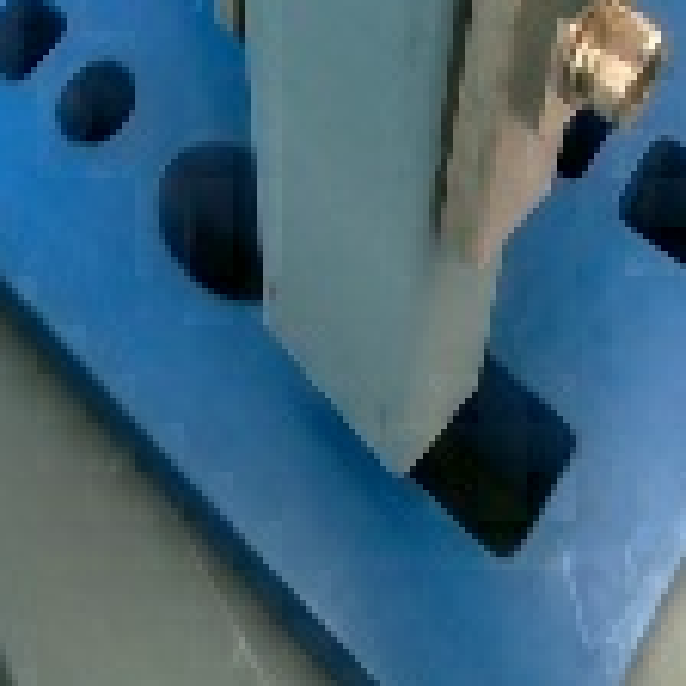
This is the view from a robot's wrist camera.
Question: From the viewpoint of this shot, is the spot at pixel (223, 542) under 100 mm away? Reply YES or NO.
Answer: NO

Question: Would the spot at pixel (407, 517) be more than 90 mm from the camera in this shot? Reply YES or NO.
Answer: YES

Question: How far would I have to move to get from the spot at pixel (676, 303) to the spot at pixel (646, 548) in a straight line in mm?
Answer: 46 mm

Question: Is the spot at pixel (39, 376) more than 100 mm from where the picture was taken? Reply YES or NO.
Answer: YES

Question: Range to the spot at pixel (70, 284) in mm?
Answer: 238 mm

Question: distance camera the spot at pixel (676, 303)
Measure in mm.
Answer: 221 mm

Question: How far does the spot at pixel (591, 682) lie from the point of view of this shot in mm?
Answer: 193 mm

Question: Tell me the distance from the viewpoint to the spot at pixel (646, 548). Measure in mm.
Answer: 202 mm

